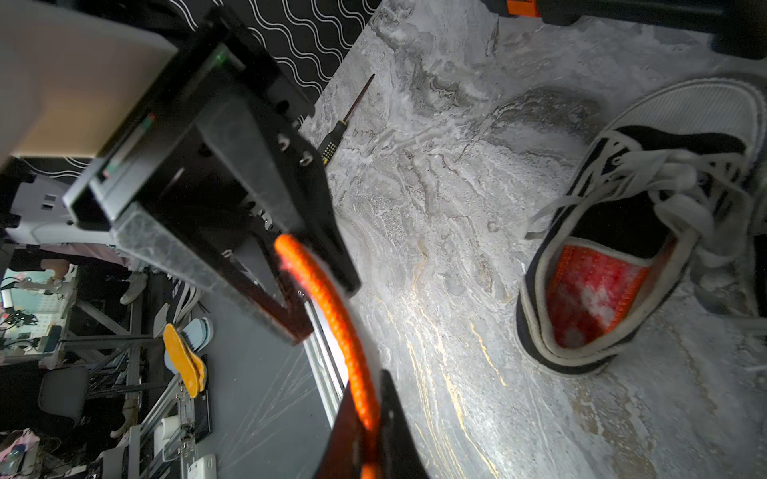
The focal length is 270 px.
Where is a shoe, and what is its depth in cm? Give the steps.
Position in the image: (587, 311)
Edges: (586, 154), (683, 271)
Span in the image = sqrt((683 - 586)^2 + (271 - 154)^2) = 152 px
True span: about 11.5 cm
Depth = focal length * true span / span in the image = 270 * 11.5 / 152 = 20.4 cm
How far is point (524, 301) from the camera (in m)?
0.212
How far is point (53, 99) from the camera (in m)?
0.087
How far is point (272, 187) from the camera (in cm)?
10.0
